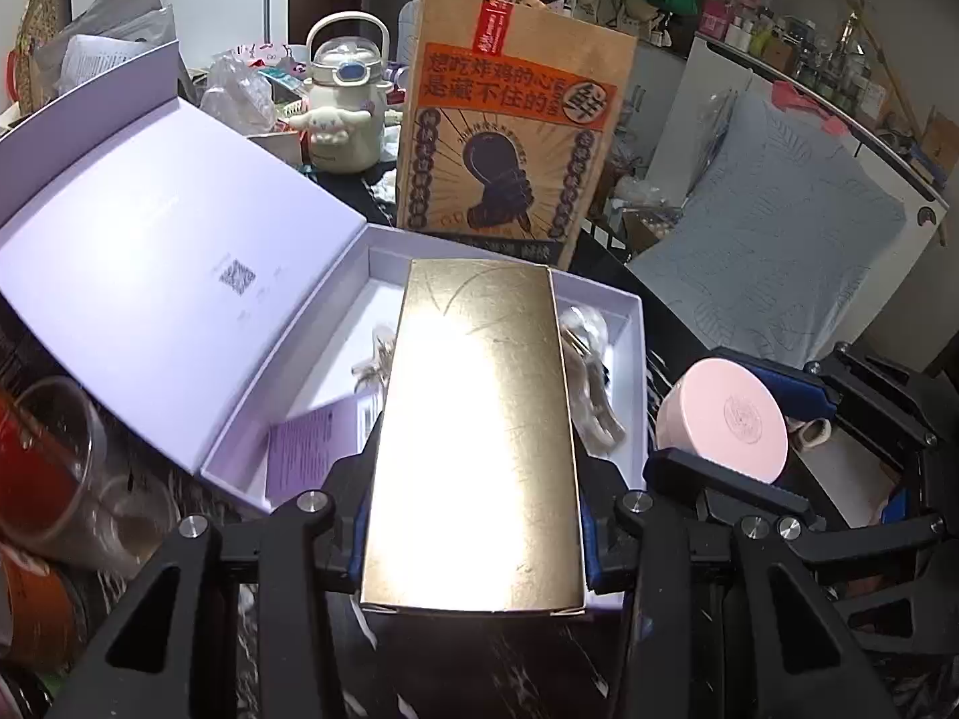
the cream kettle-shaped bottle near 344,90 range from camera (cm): 37.6
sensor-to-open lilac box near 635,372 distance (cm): 25.9
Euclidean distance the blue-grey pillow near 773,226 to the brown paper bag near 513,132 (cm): 66.9
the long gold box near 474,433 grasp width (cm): 4.3
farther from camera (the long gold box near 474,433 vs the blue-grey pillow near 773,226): blue-grey pillow
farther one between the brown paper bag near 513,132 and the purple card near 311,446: brown paper bag
